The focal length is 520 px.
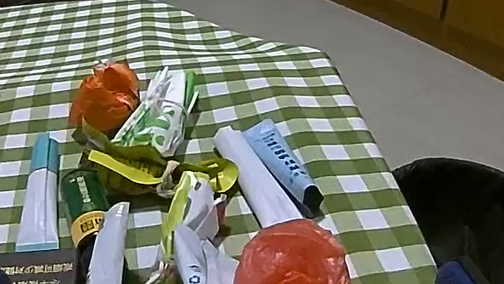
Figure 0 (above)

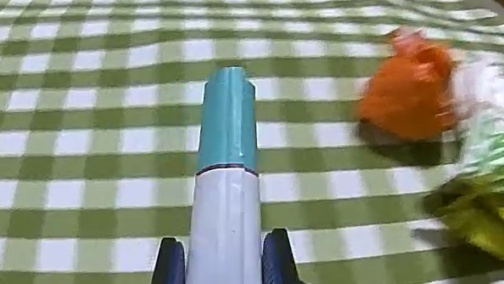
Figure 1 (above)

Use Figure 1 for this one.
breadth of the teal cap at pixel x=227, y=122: 1.4 centimetres
